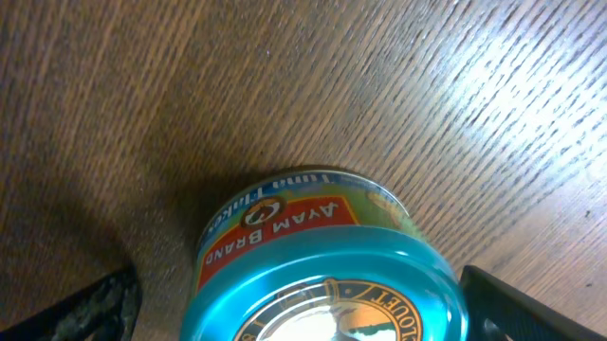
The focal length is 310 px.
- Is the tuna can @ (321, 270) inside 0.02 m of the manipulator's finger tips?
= No
